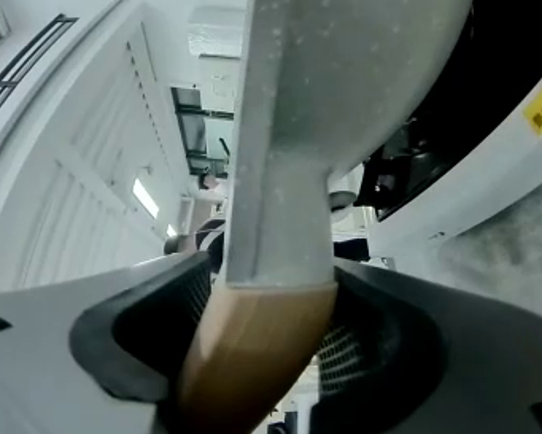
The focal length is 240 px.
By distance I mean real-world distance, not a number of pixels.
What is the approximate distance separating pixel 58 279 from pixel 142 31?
9.577ft

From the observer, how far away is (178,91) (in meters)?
3.407

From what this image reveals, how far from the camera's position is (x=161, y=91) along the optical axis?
3050 mm

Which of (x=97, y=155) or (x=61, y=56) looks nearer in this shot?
(x=61, y=56)

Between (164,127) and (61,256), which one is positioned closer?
(61,256)

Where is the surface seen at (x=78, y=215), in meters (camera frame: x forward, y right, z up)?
(2.162, -1.997, -0.106)

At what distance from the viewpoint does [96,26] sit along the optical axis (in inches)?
58.94

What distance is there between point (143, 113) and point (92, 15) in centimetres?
183.1

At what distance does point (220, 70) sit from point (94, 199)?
2099mm

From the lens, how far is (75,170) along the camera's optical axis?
1846mm

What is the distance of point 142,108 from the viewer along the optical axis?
312.8 centimetres

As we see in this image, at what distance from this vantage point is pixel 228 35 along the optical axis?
6.452ft

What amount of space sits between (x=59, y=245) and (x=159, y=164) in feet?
9.327

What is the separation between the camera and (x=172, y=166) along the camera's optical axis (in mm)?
4821

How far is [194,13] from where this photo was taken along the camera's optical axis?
183.0 cm

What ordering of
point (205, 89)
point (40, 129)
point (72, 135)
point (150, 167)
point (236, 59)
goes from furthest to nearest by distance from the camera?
1. point (150, 167)
2. point (205, 89)
3. point (236, 59)
4. point (72, 135)
5. point (40, 129)

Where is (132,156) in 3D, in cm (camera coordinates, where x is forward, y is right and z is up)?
(317.2, -205.6, 79.7)

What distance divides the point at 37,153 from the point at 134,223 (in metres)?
2.337

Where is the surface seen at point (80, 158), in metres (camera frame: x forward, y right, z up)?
(1.746, -1.697, 0.416)

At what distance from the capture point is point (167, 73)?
2.746 m

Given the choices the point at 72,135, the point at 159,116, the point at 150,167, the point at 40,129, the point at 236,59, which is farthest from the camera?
the point at 159,116

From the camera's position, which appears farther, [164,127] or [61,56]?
[164,127]

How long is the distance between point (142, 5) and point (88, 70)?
1.203 metres
